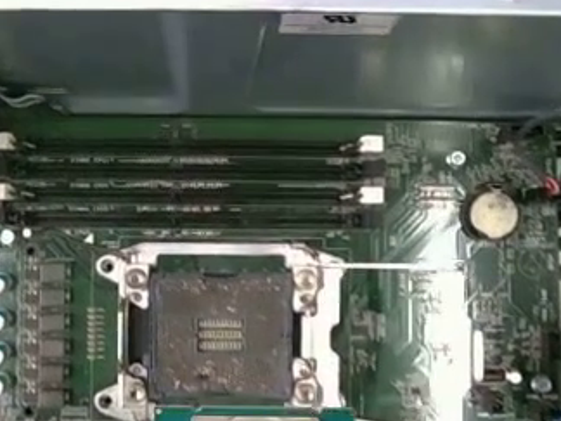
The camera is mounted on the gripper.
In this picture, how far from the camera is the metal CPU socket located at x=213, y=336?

0.284 m.

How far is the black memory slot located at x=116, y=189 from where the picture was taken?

0.288 m.

